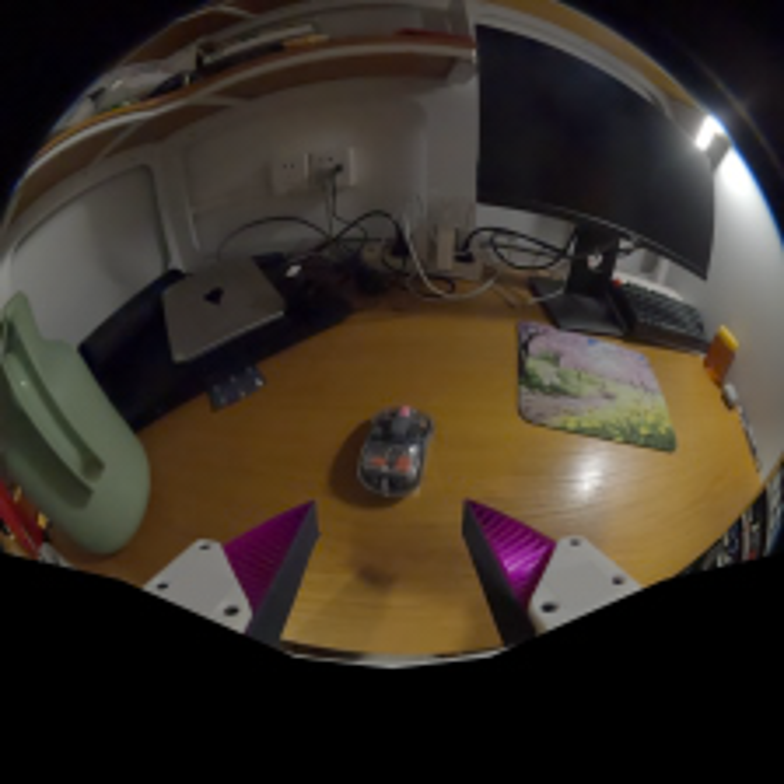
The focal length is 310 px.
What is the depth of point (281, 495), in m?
0.258
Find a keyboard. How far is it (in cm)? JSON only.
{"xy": [638, 309], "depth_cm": 41.2}
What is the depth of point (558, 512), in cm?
24.0
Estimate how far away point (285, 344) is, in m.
0.400
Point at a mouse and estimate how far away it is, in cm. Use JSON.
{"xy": [393, 453], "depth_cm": 26.1}
